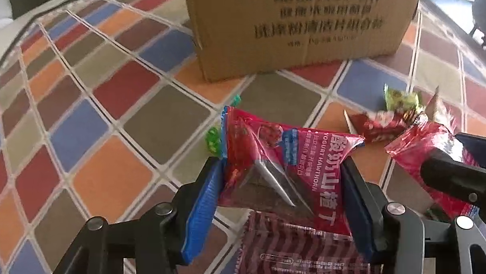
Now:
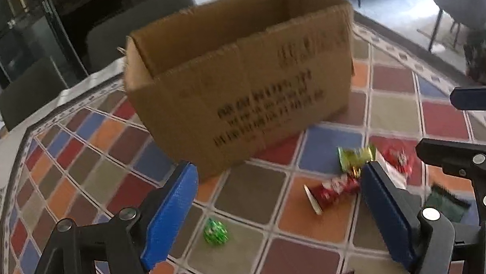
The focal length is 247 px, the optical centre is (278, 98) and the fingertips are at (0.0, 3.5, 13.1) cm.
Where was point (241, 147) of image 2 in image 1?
[280, 51]
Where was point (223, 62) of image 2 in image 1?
out of view
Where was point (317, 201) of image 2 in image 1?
[357, 131]
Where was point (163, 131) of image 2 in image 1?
out of view
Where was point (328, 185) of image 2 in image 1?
[372, 116]
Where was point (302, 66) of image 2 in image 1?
out of view
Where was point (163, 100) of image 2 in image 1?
out of view
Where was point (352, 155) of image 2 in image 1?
[398, 96]
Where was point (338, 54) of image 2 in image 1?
out of view
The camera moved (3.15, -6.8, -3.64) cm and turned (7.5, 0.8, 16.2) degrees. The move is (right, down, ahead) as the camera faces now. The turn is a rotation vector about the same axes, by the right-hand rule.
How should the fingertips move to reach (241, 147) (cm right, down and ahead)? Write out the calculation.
Match in image 1: (280, 51)
Lens distortion: small
Corrected for the turn = (280, 51) rotated by (-7.5, -0.8, -16.2) degrees = (268, 85)
Shift in y = 85 − 147 = -62 px
Pixels from centre = 85 − 98 = -13 px
Depth = (focal length × move down − pixels from centre × move ahead) ÷ shift = (247 × (-6.8) − (-13) × (-3.64)) ÷ (-62) = (-1679.6 − 47.32) ÷ (-62) = -1726.92 ÷ (-62) = 27.9 cm
Right of the camera = (x − centre x) × depth ÷ focal length = (241 − 278) × 27.9 ÷ 247 = -4.2 cm
Down from the camera = (y − centre y) × depth ÷ focal length = (147 − 98) × 27.9 ÷ 247 = 5.5 cm
From the fingertips = (right, down, depth) − fingertips = (-4.2, 5.5, 27.9) − (0.0, 3.5, 13.1) = (-4.2, 2.0, 14.8) cm
Between the fingers? no
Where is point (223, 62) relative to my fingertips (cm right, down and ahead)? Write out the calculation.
Match in image 1: out of view, so can't triangulate
Depth ≈ 19.7 cm
Right of the camera = (x − centre x) × depth ÷ focal length = (223 − 278) × 19.7 ÷ 247 = -4.4 cm
Down from the camera = (y − centre y) × depth ÷ focal length = (62 − 98) × 19.7 ÷ 247 = -2.9 cm
From the fingertips = (right, down, depth) − fingertips = (-4.4, -2.9, 19.7) − (0.0, 3.5, 13.1) = (-4.4, -6.4, 6.6) cm
Between the fingers? no
